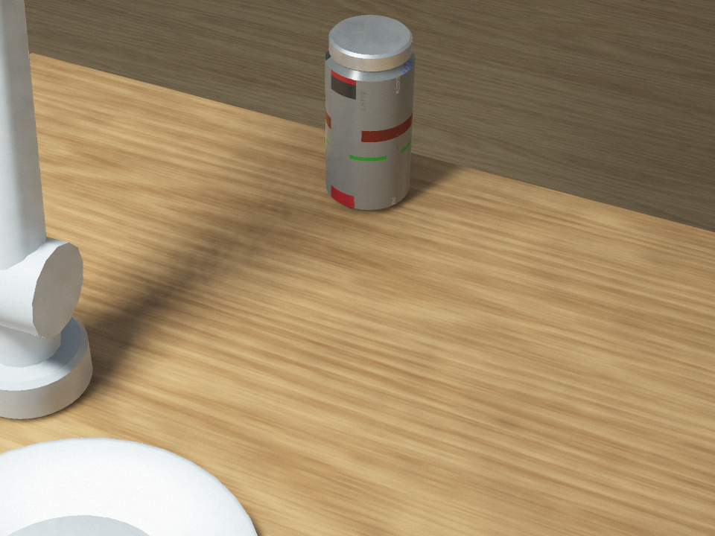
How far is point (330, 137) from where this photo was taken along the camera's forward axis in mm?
1044

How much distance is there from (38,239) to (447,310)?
31.0cm

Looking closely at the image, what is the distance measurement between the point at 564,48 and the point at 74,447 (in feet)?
6.28

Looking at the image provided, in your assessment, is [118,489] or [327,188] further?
[327,188]

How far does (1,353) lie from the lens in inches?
34.55

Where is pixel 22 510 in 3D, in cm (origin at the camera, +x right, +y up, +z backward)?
(-20.8, -15.1, -82.6)

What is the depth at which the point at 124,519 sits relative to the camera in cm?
82.5

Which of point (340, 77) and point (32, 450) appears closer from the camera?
point (32, 450)

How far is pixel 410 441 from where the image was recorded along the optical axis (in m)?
0.88

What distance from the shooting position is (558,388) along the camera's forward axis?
92.3 centimetres

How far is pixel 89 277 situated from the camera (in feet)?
3.31

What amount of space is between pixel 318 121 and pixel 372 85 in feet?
4.59

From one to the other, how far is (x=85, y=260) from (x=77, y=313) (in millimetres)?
61

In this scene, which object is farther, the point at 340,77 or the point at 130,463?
the point at 340,77

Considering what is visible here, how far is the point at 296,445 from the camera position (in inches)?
34.65

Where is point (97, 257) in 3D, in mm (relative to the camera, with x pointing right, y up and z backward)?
(-201, 8, -1027)

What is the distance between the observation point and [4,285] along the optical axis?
0.83 m
